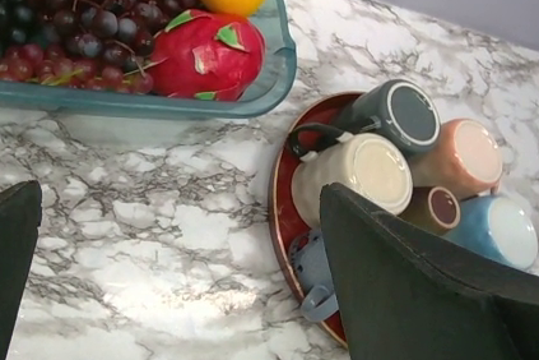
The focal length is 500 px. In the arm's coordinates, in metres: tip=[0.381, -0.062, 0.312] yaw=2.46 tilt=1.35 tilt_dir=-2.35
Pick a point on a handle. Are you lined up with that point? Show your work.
Handle: at (342, 135)
Where the gripper would land if it went straight down: (41, 308)
Offset right in the image ≈ 0.247 m
Offset up in the image ≈ 0.161 m
Image right, in the arm's axes = (cos(yaw), sin(yaw)) = (cos(2.46), sin(2.46)) = (-0.777, 0.630)
Image up, in the arm's axes = (-sin(yaw), cos(yaw)) = (-0.630, -0.777)
Move = offset right × image right + offset up × image up = 0.247 × (-0.777, 0.630) + 0.161 × (-0.630, -0.777) = (-0.293, 0.031) m
Goal = tip + move = (0.381, -0.062) + (-0.293, 0.031) = (0.088, -0.031) m
Distance to move = √((-0.293)² + 0.031²) = 0.295 m
Lined up (within 0.02 m)? 0.295 ≥ 0.02, so no
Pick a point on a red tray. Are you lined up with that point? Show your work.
Red tray: at (288, 225)
Where the gripper would land if it went straight down: (41, 308)
Offset right in the image ≈ 0.229 m
Offset up in the image ≈ 0.091 m
Image right, in the arm's axes = (cos(yaw), sin(yaw)) = (cos(2.46), sin(2.46)) = (-0.777, 0.630)
Image up, in the arm's axes = (-sin(yaw), cos(yaw)) = (-0.630, -0.777)
Move = offset right × image right + offset up × image up = 0.229 × (-0.777, 0.630) + 0.091 × (-0.630, -0.777) = (-0.235, 0.074) m
Goal = tip + move = (0.381, -0.062) + (-0.235, 0.074) = (0.146, 0.012) m
Distance to move = √((-0.235)² + 0.074²) = 0.246 m
Lined up (within 0.02 m)? 0.246 ≥ 0.02, so no
